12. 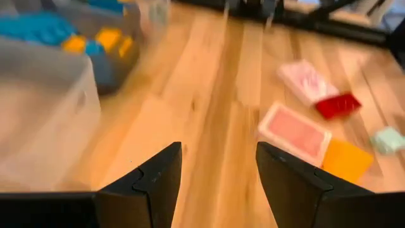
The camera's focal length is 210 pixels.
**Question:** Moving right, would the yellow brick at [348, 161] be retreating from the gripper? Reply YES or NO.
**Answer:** YES

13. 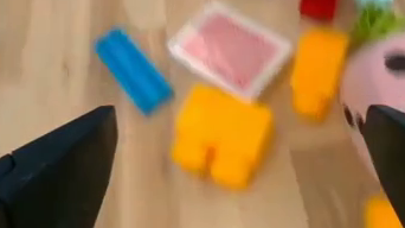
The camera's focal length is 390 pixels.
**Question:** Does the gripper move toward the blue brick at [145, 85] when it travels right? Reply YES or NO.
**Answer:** NO

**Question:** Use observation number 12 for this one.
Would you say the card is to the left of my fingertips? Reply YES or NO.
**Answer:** NO

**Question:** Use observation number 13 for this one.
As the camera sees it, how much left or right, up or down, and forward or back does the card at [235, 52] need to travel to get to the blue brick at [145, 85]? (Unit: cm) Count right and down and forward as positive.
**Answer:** [-8, 3, -1]

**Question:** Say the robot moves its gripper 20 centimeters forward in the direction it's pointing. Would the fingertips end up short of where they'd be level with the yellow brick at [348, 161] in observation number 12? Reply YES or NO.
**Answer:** NO

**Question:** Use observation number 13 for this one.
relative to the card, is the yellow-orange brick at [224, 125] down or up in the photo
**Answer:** down

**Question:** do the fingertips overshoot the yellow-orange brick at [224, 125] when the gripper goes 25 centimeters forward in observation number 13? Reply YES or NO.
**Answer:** YES

